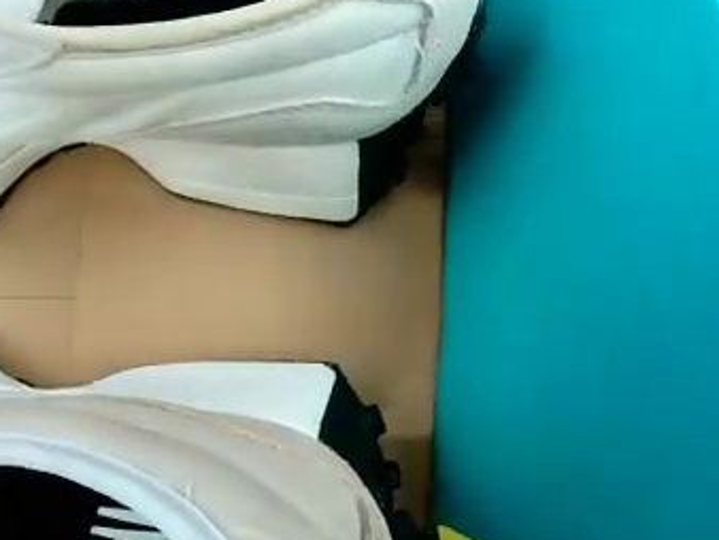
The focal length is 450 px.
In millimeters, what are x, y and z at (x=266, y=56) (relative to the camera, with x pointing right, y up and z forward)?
(-20, 46, 87)

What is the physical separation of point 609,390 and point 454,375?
8.0 cm

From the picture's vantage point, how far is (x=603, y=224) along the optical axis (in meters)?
0.084

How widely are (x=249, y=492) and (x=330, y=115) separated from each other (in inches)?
3.49

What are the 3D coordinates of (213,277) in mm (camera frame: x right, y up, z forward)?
(-53, -1, 159)

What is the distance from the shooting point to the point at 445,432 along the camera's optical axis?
0.153m

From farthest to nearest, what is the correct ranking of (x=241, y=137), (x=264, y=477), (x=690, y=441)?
(x=241, y=137) → (x=264, y=477) → (x=690, y=441)

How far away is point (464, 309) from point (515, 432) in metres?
0.052

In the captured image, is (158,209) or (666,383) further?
(158,209)

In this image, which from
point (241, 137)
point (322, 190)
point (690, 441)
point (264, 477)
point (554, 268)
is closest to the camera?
point (690, 441)

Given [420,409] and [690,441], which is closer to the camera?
[690,441]

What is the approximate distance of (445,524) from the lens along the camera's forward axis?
14.2cm

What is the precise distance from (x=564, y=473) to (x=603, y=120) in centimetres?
7.9

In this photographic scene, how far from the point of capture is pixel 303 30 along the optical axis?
0.269 ft

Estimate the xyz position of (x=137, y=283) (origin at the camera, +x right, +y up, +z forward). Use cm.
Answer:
(-8.3, -0.2, 15.4)

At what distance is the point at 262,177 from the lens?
0.473 ft

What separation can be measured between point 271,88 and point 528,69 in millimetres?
73

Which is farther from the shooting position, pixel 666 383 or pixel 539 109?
pixel 539 109

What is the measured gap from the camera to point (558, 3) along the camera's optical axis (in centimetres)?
10.1

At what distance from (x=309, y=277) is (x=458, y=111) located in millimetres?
89

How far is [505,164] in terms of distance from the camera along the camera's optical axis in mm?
130

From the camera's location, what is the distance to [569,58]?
0.097 meters

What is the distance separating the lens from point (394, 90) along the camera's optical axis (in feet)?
0.351
